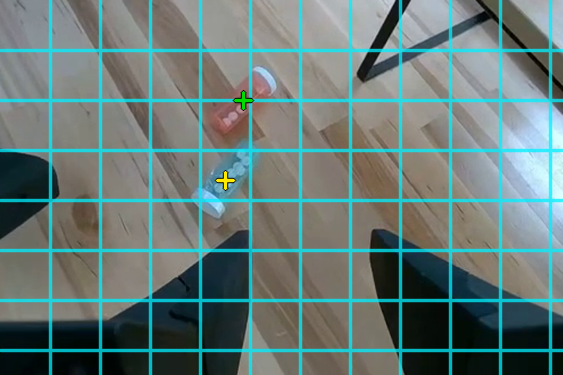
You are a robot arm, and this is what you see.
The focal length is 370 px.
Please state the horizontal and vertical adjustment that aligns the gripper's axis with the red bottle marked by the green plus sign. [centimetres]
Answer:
left: 4.5 cm; up: 1.1 cm
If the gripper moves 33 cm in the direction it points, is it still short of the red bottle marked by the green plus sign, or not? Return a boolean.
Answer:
false
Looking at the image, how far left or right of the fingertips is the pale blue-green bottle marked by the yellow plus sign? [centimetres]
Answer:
left: 5.4 cm
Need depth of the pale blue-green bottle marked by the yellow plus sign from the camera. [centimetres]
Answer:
roughly 27.6 cm
